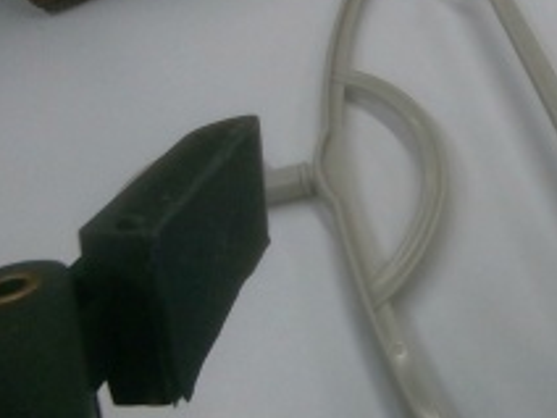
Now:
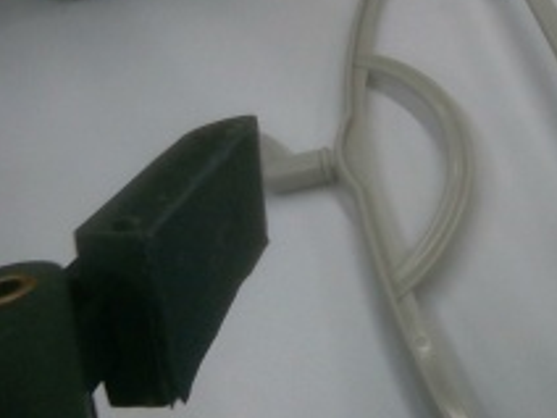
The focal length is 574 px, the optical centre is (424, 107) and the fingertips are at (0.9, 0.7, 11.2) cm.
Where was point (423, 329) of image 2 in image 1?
[400, 337]
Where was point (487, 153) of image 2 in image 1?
[461, 167]
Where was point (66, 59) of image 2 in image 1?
[45, 74]
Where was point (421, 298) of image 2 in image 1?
[397, 307]
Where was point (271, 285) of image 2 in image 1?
[252, 296]
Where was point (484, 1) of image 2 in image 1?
[458, 16]
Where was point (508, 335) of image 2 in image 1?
[481, 341]
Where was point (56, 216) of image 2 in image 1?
[38, 224]
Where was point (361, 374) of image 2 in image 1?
[339, 381]
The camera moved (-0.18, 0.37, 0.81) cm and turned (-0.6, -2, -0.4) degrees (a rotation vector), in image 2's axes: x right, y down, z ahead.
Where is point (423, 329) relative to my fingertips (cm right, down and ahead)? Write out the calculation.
Match in image 1: (400, 337)
Lens distortion: small
Corrected for the turn = (400, 337) rotated by (0.6, 2, 0.4) degrees = (419, 330)
Shift in x = 419 − 423 = -4 px, too small to triangulate
Estimated depth ≈ 17.7 cm
Right of the camera = (x − centre x) × depth / focal length = (423 − 424) × 17.7 / 574 = 0.0 cm
Down from the camera = (y − centre y) × depth / focal length = (329 − 107) × 17.7 / 574 = 6.8 cm
Offset = (right, down, depth) − fingertips = (0.0, 6.8, 17.7) − (0.9, 0.7, 11.2) = (-0.9, 6.1, 6.5) cm
Between the fingers? no
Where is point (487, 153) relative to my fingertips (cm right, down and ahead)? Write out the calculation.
Match in image 1: (461, 167)
Lens distortion: small
Corrected for the turn = (461, 167) rotated by (0.6, 2, 0.4) degrees = (481, 161)
Shift in y = 161 − 153 = 8 px, too small to triangulate
Estimated depth ≈ 22.8 cm
Right of the camera = (x − centre x) × depth / focal length = (487 − 424) × 22.8 / 574 = 2.5 cm
Down from the camera = (y − centre y) × depth / focal length = (153 − 107) × 22.8 / 574 = 1.8 cm
Offset = (right, down, depth) − fingertips = (2.5, 1.8, 22.8) − (0.9, 0.7, 11.2) = (1.6, 1.1, 11.6) cm
Between the fingers? no
